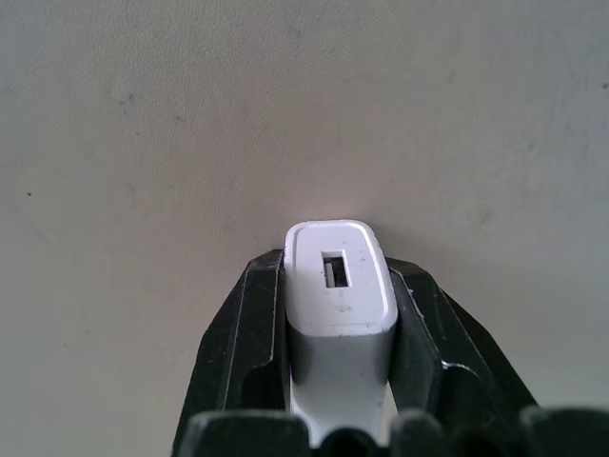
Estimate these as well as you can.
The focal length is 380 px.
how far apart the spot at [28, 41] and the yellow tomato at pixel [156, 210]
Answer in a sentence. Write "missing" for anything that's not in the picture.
missing

